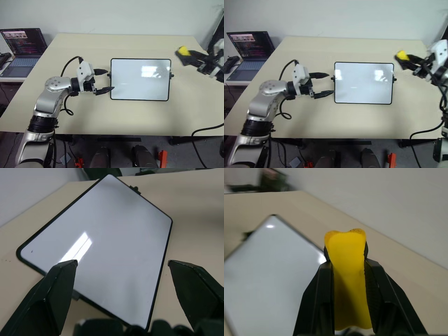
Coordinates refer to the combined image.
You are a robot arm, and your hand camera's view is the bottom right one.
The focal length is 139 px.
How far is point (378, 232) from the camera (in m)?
0.601
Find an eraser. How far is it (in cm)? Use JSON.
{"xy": [348, 273], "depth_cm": 8.9}
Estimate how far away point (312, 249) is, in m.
0.255
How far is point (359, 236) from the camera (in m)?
0.095
